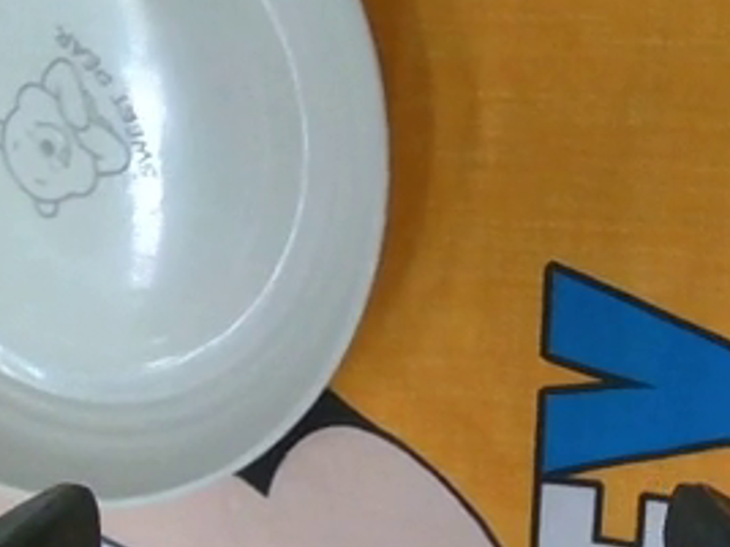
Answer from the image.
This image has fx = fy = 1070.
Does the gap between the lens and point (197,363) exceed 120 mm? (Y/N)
Y
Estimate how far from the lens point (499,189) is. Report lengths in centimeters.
Somewhere near 26.0 cm.
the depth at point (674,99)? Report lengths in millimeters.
Its depth is about 242 mm.
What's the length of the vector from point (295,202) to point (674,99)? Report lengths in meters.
Estimated: 0.095 m.
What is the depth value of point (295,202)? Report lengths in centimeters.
Roughly 27.3 cm from the viewpoint.
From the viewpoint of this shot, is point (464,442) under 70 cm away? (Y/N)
Y
